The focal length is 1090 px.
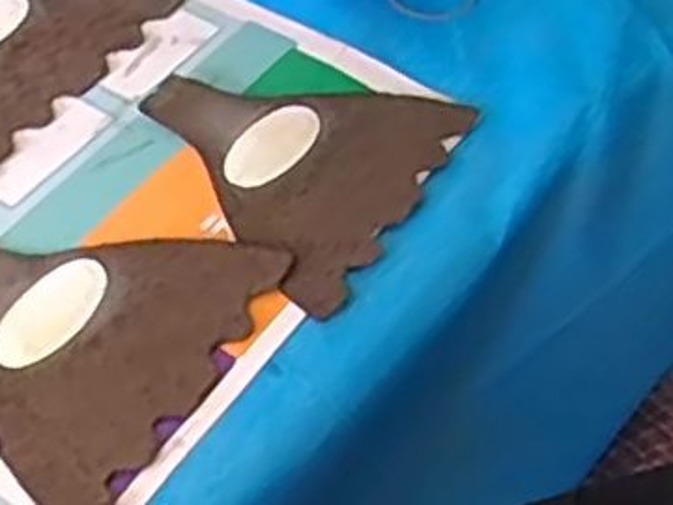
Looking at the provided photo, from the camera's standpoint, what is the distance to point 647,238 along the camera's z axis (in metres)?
0.47

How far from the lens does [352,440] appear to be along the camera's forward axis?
1.318ft

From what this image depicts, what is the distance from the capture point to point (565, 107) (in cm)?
48.1

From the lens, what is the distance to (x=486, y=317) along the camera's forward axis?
1.440 ft

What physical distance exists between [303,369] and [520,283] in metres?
0.10

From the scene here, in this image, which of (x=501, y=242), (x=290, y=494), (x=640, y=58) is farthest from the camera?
(x=640, y=58)

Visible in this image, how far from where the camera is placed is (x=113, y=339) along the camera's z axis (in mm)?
420

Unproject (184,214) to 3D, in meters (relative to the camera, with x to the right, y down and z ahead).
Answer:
(-0.060, -0.016, 0.453)

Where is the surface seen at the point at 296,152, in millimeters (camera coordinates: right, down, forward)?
(-16, -42, 469)

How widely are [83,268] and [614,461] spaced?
0.939ft

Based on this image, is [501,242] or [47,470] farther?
[501,242]

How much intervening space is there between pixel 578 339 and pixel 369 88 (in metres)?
0.15

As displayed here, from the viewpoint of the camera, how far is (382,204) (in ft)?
1.47

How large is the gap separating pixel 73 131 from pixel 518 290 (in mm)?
201

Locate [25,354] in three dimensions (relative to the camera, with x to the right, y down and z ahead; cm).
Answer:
(-11.1, 3.7, 41.7)

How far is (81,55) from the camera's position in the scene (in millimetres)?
511

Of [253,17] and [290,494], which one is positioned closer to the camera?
[290,494]

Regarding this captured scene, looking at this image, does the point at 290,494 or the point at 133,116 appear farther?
the point at 133,116

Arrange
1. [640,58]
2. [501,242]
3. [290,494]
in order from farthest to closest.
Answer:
[640,58] → [501,242] → [290,494]

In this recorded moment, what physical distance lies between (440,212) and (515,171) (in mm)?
39

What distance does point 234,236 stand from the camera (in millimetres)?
444

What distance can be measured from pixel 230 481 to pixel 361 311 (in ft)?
0.27

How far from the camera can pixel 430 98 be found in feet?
1.60
